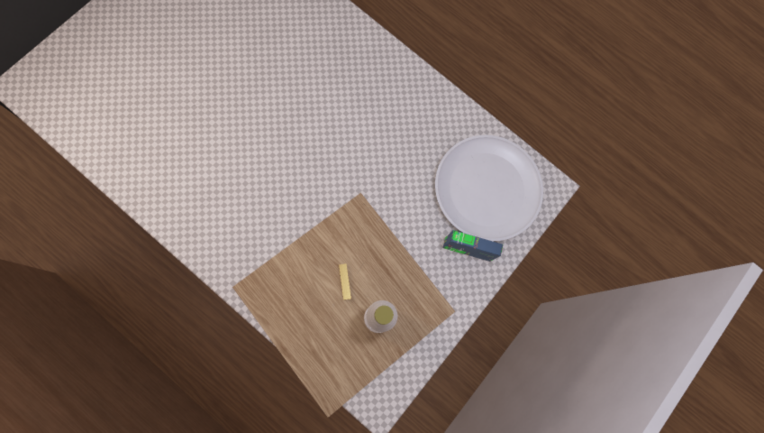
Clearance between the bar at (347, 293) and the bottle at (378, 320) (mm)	35
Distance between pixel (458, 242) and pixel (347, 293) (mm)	221
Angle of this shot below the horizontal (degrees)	76
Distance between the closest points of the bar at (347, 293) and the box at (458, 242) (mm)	186
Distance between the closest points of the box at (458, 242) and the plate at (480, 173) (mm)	9
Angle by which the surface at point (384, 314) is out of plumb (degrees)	90
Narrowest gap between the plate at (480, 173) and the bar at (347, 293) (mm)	207
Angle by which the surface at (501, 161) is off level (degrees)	2
